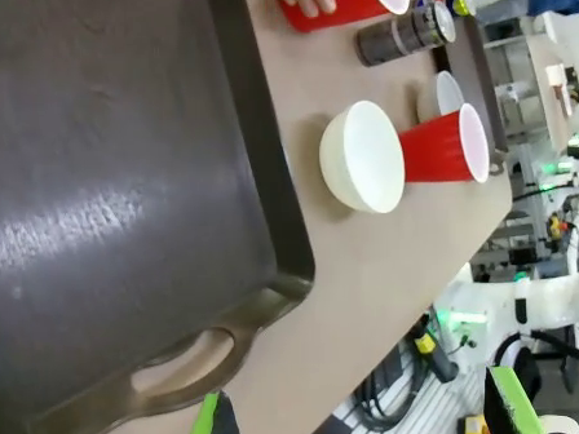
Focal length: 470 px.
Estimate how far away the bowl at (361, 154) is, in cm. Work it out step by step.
Physical size ≈ 10.4 cm
Edges: (357, 102), (365, 211)
Size in the image = sqrt((365 - 357)^2 + (211 - 102)^2) = 109 px
Distance = focal length * physical size / size in the image = 470 * 10.4 / 109 = 44.8 cm
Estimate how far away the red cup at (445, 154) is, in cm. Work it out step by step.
Physical size ≈ 7.5 cm
Edges: (440, 118), (450, 182)
Size in the image = sqrt((450 - 440)^2 + (182 - 118)^2) = 65 px
Distance = focal length * physical size / size in the image = 470 * 7.5 / 65 = 54.2 cm
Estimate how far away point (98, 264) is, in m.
0.266
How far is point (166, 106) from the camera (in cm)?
32.1
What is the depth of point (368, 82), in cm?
55.7
